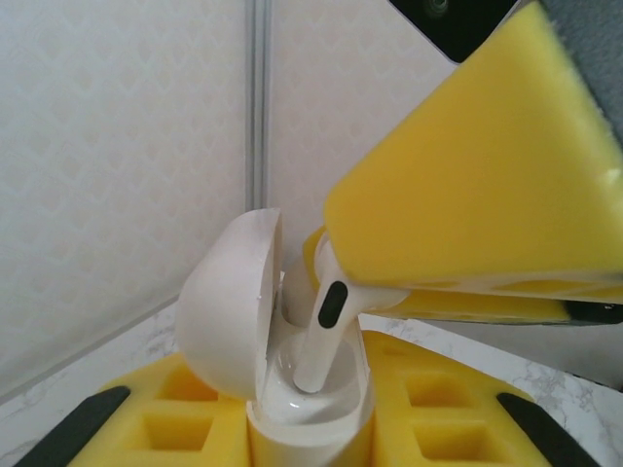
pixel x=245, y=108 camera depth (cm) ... 75.2
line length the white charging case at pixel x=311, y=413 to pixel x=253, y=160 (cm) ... 76.1
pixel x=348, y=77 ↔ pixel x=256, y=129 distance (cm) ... 21.4
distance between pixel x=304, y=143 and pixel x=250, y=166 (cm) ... 12.8
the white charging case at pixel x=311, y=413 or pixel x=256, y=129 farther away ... pixel x=256, y=129
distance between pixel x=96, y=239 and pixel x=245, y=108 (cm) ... 37.7
